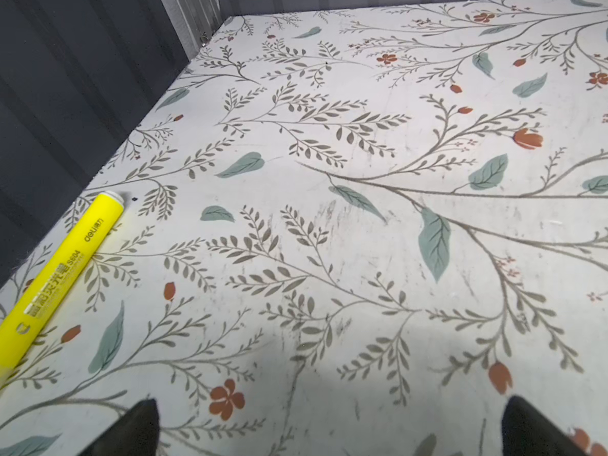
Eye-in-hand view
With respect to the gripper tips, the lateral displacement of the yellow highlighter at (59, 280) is 14 cm to the left.
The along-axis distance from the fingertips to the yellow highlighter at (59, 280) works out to 9 cm.
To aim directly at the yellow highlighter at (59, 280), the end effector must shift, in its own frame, down.
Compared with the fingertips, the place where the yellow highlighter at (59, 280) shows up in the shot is higher.
